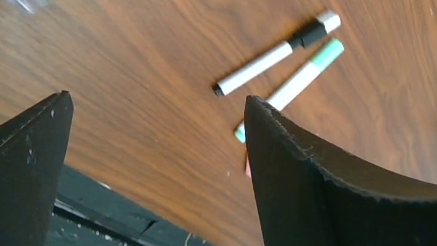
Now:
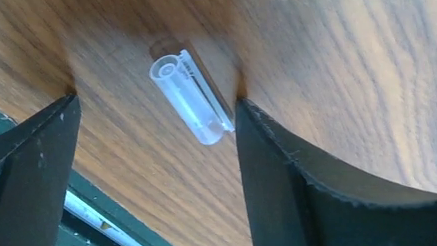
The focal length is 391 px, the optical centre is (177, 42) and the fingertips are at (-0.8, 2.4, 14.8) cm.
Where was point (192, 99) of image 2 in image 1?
out of view
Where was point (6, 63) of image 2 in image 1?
out of view
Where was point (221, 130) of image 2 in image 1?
[35, 4]
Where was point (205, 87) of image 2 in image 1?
out of view
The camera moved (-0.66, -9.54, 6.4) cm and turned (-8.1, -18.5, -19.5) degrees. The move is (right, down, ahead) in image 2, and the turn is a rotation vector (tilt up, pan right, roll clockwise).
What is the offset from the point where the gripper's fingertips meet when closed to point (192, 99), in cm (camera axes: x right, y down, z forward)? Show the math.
Match in image 1: out of view, so can't triangulate
Depth by eye: about 13.5 cm
Right of the camera = (x - centre x) * depth / focal length = (192 - 177) * 13.5 / 391 = 0.5 cm
Down from the camera = (y - centre y) * depth / focal length = (99 - 42) * 13.5 / 391 = 2.0 cm
Offset = (right, down, depth) - fingertips = (0.5, 2.0, 13.5) - (-0.8, 2.4, 14.8) = (1.3, -0.4, -1.3) cm
Between the fingers? maybe
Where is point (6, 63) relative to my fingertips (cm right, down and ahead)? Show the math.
Match in image 1: out of view, so can't triangulate
Depth by eye: about 13.6 cm
Right of the camera = (x - centre x) * depth / focal length = (6 - 177) * 13.6 / 391 = -5.9 cm
Down from the camera = (y - centre y) * depth / focal length = (63 - 42) * 13.6 / 391 = 0.7 cm
Offset = (right, down, depth) - fingertips = (-5.9, 0.7, 13.6) - (-0.8, 2.4, 14.8) = (-5.1, -1.7, -1.2) cm
Between the fingers? no
